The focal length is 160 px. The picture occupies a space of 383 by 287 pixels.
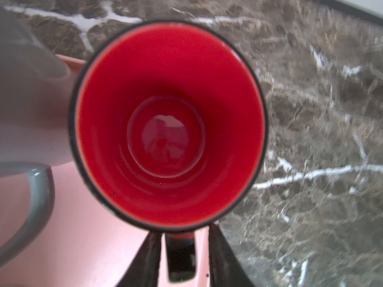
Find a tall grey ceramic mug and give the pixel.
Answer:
(4, 75)

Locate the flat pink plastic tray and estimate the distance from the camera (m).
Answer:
(94,236), 0.139 m

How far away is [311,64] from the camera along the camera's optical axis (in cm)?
19.3

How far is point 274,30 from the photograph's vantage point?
0.603 ft

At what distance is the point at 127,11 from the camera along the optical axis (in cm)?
15.0

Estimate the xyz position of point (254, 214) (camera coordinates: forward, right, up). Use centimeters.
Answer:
(17.5, 6.7, -7.1)

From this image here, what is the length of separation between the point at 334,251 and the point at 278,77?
0.199m

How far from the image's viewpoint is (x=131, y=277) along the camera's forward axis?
0.200ft

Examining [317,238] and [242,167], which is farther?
[317,238]

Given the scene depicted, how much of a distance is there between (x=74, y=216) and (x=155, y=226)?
0.373 feet

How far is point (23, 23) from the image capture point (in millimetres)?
132

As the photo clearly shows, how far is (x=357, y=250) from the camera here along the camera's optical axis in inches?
7.98

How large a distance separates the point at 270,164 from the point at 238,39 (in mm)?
132

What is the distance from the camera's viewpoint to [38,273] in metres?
0.130

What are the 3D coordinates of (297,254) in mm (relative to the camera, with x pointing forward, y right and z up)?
(185, 117, -116)

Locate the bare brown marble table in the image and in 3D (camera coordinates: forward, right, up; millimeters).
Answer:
[328,149], at (196, 161, -6)

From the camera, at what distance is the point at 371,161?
0.686ft

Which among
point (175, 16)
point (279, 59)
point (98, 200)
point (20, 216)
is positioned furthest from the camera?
point (279, 59)

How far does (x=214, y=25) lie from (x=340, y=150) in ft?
0.655

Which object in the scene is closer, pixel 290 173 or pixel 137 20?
pixel 137 20
